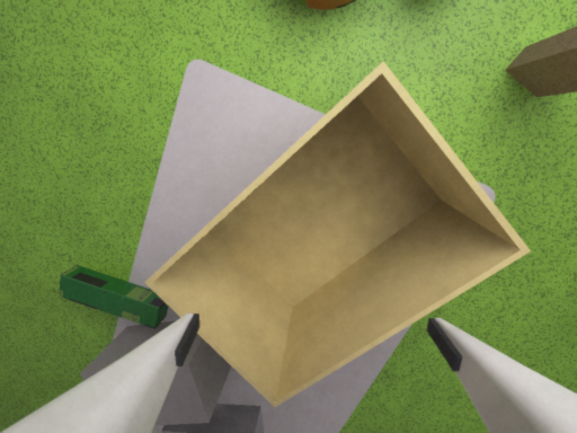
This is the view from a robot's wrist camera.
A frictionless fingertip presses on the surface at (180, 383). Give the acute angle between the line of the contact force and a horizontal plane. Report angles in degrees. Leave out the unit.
90
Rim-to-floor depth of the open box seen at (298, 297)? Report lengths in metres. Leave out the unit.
0.10
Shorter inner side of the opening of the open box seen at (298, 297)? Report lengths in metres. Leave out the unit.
0.10
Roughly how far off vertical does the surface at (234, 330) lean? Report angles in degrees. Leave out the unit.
0
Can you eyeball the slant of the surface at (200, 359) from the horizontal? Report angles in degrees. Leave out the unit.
90
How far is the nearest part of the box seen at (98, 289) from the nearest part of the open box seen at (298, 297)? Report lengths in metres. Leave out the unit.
0.08
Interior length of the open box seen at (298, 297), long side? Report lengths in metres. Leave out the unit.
0.16
